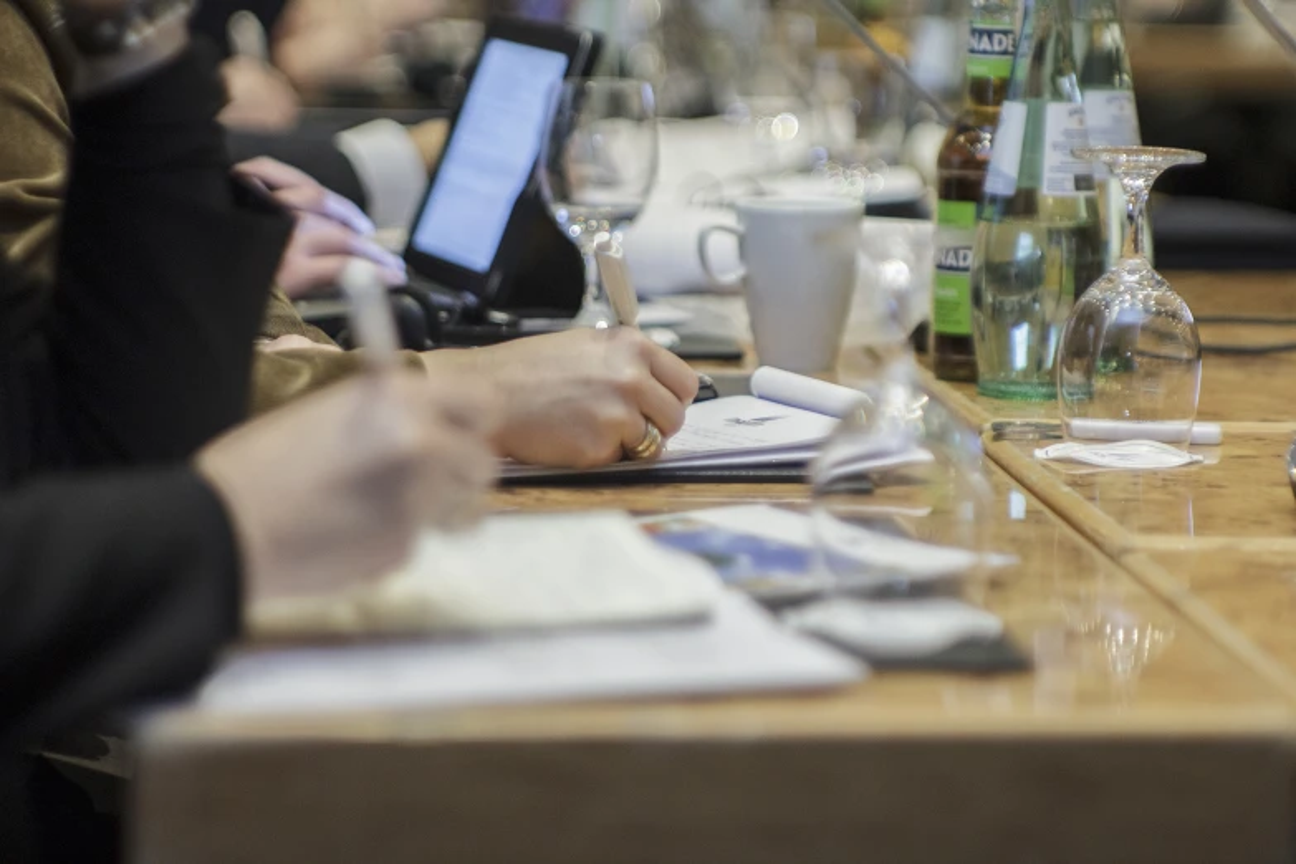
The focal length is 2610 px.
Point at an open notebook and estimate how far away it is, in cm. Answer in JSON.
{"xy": [750, 429], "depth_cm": 125.7}
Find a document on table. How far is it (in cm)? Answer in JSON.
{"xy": [537, 667], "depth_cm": 89.1}
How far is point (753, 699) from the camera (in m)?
0.886
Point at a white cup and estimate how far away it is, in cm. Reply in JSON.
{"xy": [795, 275], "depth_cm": 147.8}
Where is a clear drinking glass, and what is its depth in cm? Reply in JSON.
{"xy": [1131, 326], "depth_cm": 121.9}
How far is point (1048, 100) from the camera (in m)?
1.381
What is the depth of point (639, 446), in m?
1.203
